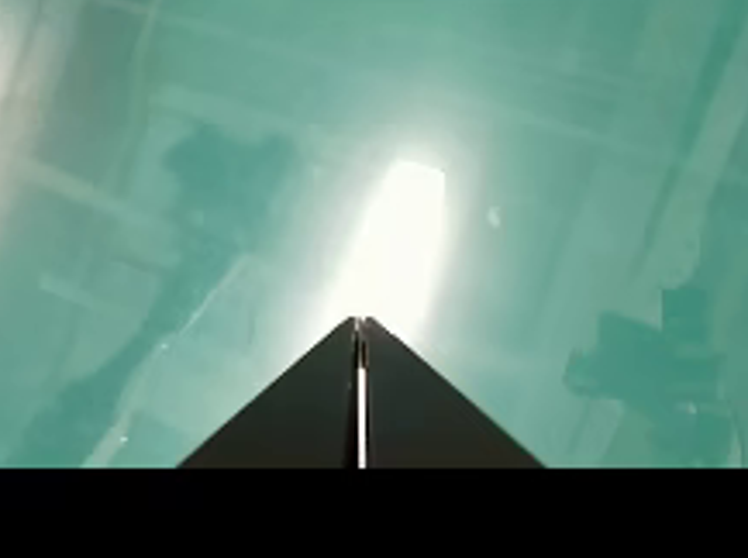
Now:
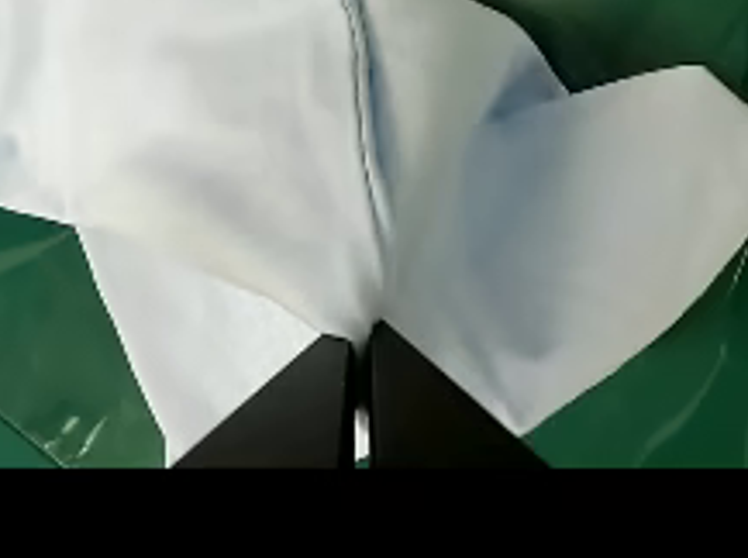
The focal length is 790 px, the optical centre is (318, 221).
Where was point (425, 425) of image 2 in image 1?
on the gripper
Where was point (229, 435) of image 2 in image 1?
on the gripper
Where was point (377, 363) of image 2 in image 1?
on the gripper
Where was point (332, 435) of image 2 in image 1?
on the gripper
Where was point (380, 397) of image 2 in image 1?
on the gripper
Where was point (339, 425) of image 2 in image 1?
on the gripper
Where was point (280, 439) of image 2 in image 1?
on the gripper
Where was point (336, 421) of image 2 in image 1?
on the gripper
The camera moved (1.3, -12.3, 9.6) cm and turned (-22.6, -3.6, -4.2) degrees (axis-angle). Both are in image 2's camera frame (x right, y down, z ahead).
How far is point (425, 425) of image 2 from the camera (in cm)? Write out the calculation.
In image 1: it moves with the camera, so can't triangulate
Estimated depth: about 11.8 cm
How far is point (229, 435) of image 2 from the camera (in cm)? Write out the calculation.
In image 1: it moves with the camera, so can't triangulate
Estimated depth: about 11.1 cm
